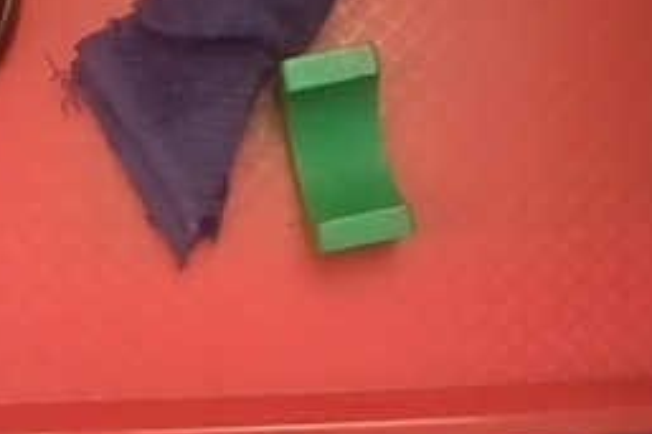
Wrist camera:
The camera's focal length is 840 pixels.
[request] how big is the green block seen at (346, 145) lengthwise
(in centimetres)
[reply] 6.1 centimetres
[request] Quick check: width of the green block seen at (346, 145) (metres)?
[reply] 0.030 metres
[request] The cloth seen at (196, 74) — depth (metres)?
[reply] 0.267 metres
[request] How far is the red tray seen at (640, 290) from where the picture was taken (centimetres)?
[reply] 28.4 centimetres
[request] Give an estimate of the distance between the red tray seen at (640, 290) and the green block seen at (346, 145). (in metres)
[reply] 0.114 metres
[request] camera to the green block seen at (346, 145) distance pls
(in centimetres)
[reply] 27.2 centimetres
